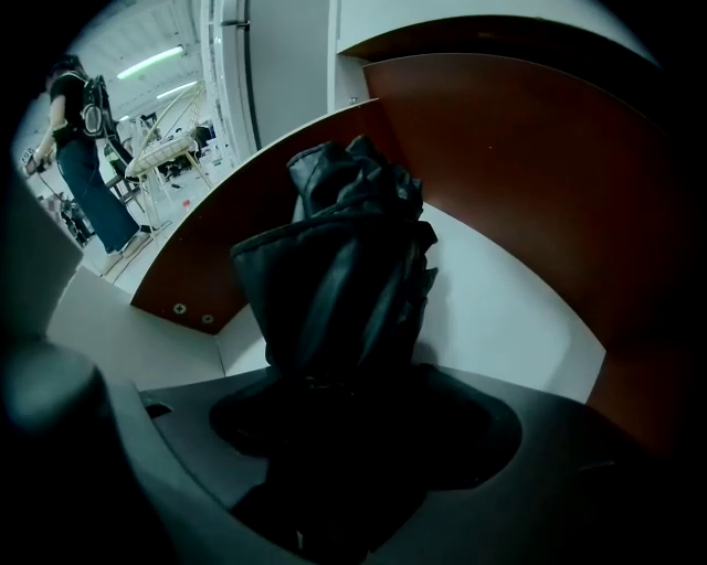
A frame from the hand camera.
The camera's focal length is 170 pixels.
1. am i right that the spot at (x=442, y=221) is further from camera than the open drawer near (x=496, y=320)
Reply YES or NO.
YES.
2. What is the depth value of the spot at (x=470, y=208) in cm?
It's about 12.5 cm away.
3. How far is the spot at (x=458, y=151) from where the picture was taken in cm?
Approximately 9.3 cm.
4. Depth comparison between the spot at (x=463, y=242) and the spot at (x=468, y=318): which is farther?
The spot at (x=463, y=242) is deeper.
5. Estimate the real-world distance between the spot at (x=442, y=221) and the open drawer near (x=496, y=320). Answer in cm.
About 10.6 cm, straight-line.
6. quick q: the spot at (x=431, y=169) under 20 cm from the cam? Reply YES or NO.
YES.
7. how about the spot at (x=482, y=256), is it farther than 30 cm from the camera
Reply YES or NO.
NO.
